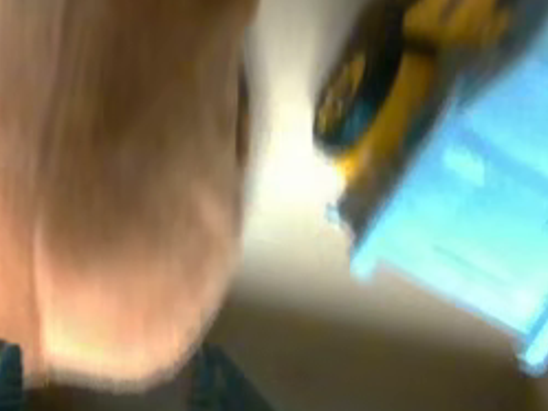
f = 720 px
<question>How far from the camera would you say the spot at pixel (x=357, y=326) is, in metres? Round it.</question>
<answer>0.23 metres</answer>
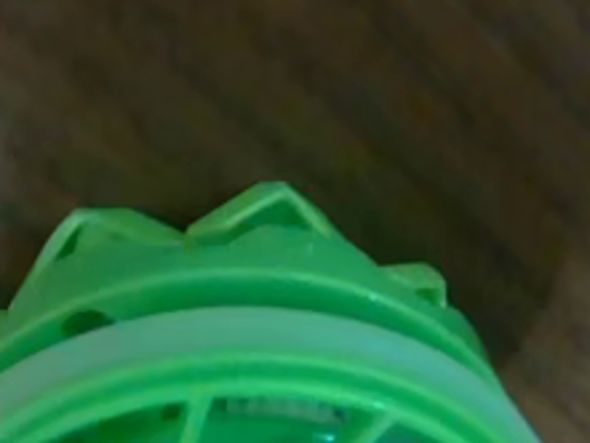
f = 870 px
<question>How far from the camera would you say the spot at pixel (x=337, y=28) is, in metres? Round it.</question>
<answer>0.07 metres</answer>
